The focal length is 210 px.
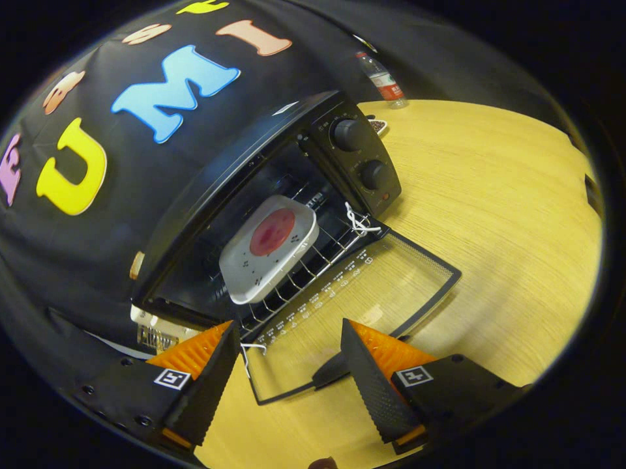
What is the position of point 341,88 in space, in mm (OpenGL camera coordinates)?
(128, 647, -610)

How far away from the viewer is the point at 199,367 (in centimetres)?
7.0

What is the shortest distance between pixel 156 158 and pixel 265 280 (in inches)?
21.18

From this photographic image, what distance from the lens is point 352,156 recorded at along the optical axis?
0.205 m

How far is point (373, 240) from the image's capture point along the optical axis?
0.229m

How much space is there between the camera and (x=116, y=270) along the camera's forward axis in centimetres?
45.0

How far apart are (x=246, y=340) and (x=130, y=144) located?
2.125ft

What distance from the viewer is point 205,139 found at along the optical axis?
0.488m

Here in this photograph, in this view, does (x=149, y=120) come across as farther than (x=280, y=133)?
Yes

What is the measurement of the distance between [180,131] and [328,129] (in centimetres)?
51.8

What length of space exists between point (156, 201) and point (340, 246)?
0.559m

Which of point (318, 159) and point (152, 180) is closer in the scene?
point (318, 159)

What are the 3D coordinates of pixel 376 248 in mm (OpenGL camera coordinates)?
(83, -20, -263)

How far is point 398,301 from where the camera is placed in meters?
0.201

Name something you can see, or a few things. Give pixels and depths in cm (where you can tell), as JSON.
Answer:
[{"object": "door handle", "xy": [329, 370], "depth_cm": 16.8}, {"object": "wire rack", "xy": [321, 260]}, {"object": "white plate", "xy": [268, 251]}, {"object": "wooden table", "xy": [496, 215]}]

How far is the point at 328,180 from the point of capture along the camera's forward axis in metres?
0.219

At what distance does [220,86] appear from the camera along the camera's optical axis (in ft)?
1.400

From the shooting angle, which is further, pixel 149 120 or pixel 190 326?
pixel 149 120
